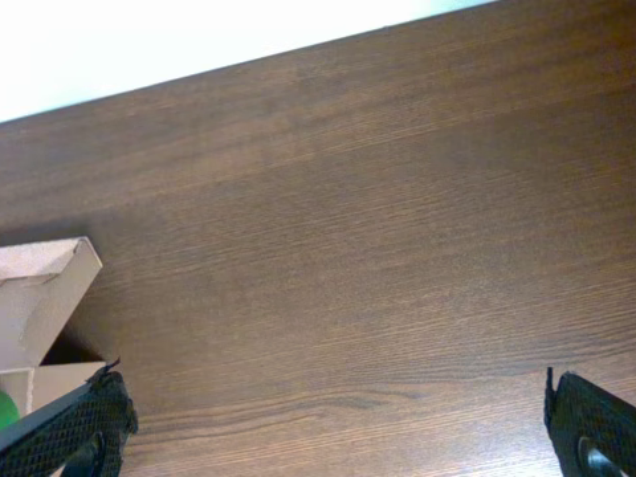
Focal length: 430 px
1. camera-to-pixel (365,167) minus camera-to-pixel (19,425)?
Pixel (365,167) is farther by 41.3 cm.
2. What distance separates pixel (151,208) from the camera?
Around 51.0 cm.
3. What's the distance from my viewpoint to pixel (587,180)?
Pixel (587,180) sits about 44.5 cm away.
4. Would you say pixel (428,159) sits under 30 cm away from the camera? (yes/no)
no
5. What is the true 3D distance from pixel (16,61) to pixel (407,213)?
Roughly 45.6 cm.
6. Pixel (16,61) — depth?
Close to 48.2 cm.
